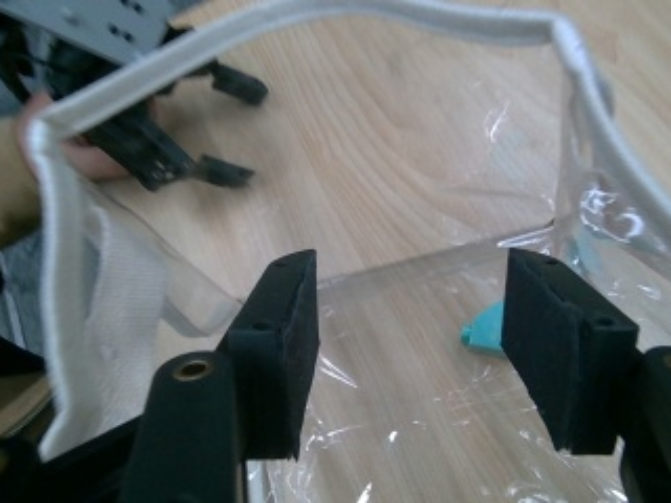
> Which is farther from the spot the photo was taken from, the surface at (x=93, y=378) or the surface at (x=433, y=57)?
(A) the surface at (x=93, y=378) (B) the surface at (x=433, y=57)
(B) the surface at (x=433, y=57)
> Which of the surface at (x=338, y=424) and the surface at (x=103, y=315) is at the front, depth-wise?
(A) the surface at (x=338, y=424) (B) the surface at (x=103, y=315)
(B) the surface at (x=103, y=315)
> Is it the case that the surface at (x=491, y=443) lies farther from the camera than the surface at (x=3, y=453)?
(A) Yes (B) No
(A) Yes
> How far away does the surface at (x=544, y=103) sit from the point where this was shot?
(A) 325 mm (B) 191 mm (C) 65 mm (D) 112 mm
(A) 325 mm
> Estimate the real-world distance between the surface at (x=3, y=453) and the surface at (x=103, y=315).
(A) 31 mm (B) 63 mm (C) 264 mm (D) 129 mm
(D) 129 mm
> Next, the distance between the surface at (x=93, y=378) and the surface at (x=544, y=103).
(A) 665 mm (B) 330 mm
(B) 330 mm
